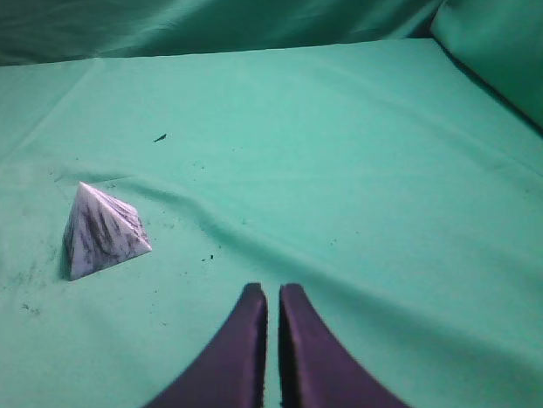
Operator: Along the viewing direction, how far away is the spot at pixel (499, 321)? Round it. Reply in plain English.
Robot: The camera is separated from the spot at pixel (499, 321) by 27 cm.
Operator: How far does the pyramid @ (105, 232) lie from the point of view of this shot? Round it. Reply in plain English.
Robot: The depth of the pyramid @ (105, 232) is 33 cm.
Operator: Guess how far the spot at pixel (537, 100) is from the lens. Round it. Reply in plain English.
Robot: The image puts the spot at pixel (537, 100) at a depth of 42 cm.
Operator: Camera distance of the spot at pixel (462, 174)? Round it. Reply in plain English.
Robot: The camera sees the spot at pixel (462, 174) at a depth of 38 cm.
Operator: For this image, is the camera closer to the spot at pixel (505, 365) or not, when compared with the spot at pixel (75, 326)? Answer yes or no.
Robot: yes
